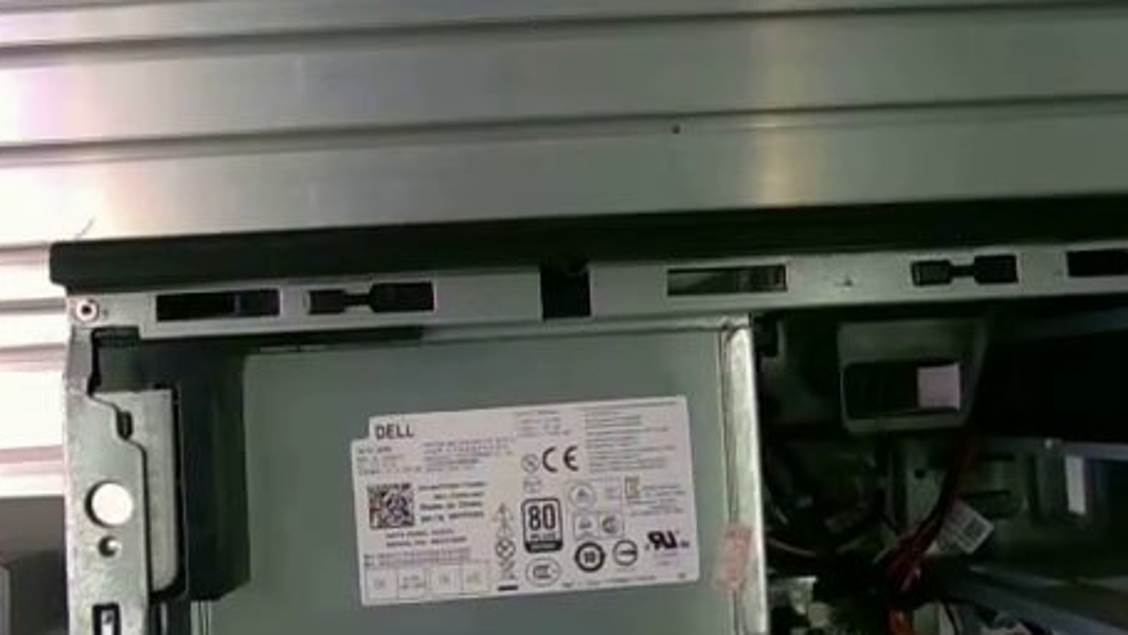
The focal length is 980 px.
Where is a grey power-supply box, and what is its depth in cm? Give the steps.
Location: (534, 502)
Edge pixels: (249, 520), (758, 488)
Span in the image = sqrt((758 - 249)^2 + (520 - 488)^2) = 510 px
Real span: about 11.6 cm
Distance from the camera = focal length * real span / span in the image = 980 * 11.6 / 510 = 22.3 cm
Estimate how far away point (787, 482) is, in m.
0.365
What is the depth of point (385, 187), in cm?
38.4
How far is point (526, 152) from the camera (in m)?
0.386
